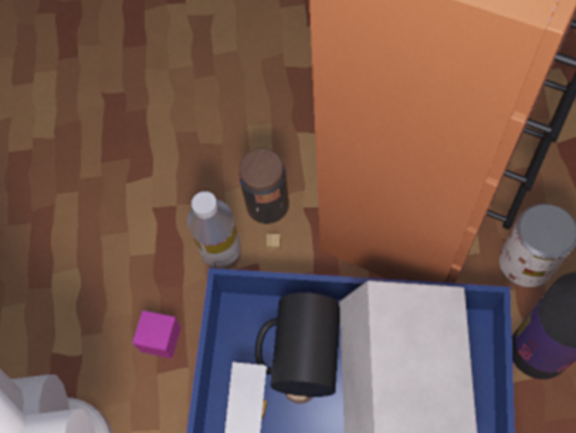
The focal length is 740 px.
Question: I need to know: is the cube at (x=156, y=334) over 2000mm from the camera? Return a boolean.
Answer: false

Question: Find the depth of the jar at (x=264, y=186). (Unit: millimeters) Digits only.
Answer: 959

Question: Who is nearer to the camera, the box at (x=406, y=374) or the point at (x=541, y=179)?
Answer: box at (x=406, y=374)

Question: I'm wondering how far the block at (x=244, y=406) is from the jar at (x=264, y=186). (Unit: millimeters) Digits only.
Answer: 280

Question: Determine the additional camera distance of the point at (x=346, y=352) over the point at (x=23, y=432). (Unit: millimeters) Digits only.
Answer: 348

Question: How far is the block at (x=244, y=406) from where the picture was taken in millimeters? Digits only.
Answer: 885

Question: How far off is the point at (x=284, y=210) from whoever took this picture in millimeters? Digits only.
Answer: 1046

Question: What is the distance between the camera and the point at (x=525, y=161) in millimeters? Digits only.
Answer: 1082

